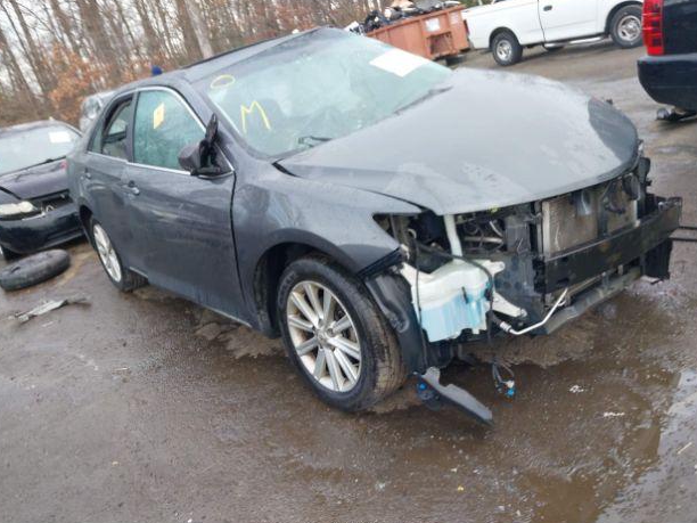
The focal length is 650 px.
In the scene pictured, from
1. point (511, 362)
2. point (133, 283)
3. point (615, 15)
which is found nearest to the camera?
point (511, 362)

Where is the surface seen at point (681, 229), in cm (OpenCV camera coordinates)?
(216, -21, 424)

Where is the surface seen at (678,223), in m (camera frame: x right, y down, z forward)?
(1.71, -0.19, 3.39)

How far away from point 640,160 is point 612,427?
1.38 metres

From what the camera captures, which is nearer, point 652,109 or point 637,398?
point 637,398

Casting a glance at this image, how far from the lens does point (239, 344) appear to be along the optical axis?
4399 millimetres

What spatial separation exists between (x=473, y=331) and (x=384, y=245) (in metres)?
0.54

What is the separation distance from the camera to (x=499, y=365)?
11.1ft

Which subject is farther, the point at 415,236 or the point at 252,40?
the point at 252,40

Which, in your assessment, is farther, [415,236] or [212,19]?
[212,19]

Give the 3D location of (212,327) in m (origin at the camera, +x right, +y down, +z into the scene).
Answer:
(-1.00, 0.49, 4.80)

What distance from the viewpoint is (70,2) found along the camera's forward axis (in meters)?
26.5

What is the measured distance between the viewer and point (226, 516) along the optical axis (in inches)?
110

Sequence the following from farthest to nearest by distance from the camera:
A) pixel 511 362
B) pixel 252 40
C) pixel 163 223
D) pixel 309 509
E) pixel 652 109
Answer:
pixel 252 40 > pixel 652 109 > pixel 163 223 > pixel 511 362 > pixel 309 509

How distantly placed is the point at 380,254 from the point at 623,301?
1.80m

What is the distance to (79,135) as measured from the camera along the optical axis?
951 cm

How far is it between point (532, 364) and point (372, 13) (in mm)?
15662

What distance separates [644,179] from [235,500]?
2.55 m

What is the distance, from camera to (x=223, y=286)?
3.76 meters

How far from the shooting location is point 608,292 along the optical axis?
3.17 m

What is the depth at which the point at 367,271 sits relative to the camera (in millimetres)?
2793

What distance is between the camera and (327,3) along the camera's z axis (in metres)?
23.7

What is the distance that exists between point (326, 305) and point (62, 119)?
26.1 m
